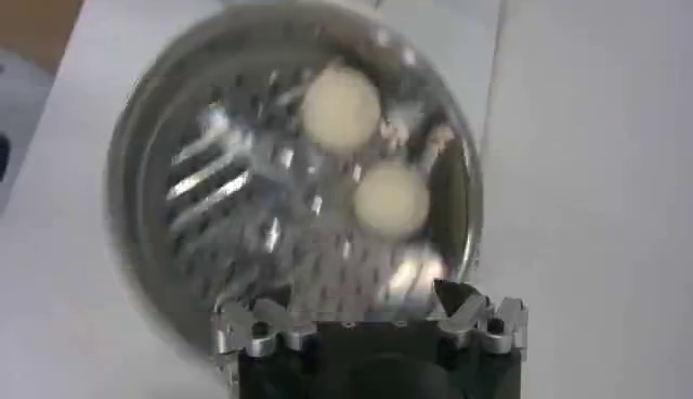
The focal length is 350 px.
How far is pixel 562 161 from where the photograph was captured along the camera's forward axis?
24.67 inches

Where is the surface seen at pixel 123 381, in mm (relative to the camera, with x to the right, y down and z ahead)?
(-253, 198, 393)

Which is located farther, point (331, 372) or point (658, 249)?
point (658, 249)

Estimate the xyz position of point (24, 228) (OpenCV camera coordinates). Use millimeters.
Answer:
(-352, 26, 378)

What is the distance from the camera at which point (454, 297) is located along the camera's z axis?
164 millimetres

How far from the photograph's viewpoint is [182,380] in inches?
16.24

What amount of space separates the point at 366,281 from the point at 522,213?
368 millimetres

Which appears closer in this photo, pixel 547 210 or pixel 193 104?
pixel 193 104

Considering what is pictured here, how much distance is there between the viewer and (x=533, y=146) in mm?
615

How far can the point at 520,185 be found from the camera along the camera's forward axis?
59.3 centimetres

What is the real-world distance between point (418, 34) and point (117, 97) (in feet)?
1.48

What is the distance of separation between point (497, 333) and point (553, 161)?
0.59 metres

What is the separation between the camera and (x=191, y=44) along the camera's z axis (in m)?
0.25

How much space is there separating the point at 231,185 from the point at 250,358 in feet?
0.72

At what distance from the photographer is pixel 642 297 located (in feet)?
2.20

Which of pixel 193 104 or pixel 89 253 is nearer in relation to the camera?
pixel 193 104

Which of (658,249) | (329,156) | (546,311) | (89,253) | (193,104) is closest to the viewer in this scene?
(193,104)

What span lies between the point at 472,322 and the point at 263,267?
220 mm

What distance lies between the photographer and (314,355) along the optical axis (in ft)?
0.41

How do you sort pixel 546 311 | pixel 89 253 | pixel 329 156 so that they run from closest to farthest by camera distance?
pixel 329 156, pixel 89 253, pixel 546 311

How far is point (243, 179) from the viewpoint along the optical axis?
319 mm

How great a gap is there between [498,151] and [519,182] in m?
0.07

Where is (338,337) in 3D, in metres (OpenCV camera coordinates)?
(-0.004, 0.049, 0.130)
